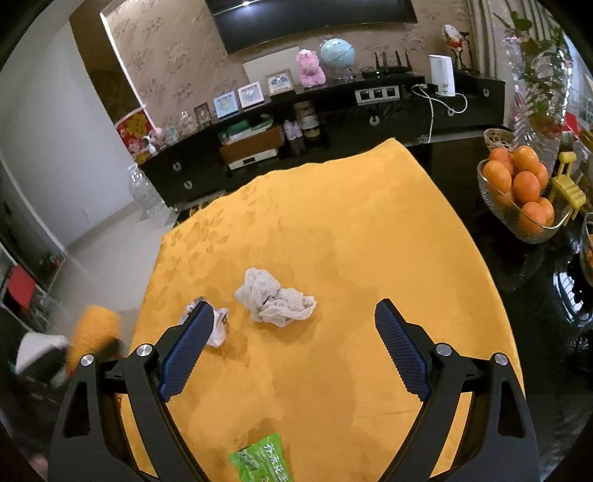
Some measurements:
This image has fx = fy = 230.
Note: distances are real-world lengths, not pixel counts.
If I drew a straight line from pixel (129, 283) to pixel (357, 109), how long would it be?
roughly 1550 millimetres
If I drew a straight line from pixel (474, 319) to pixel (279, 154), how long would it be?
roughly 1240 millimetres
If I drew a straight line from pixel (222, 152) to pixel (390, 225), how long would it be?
roughly 1131 millimetres
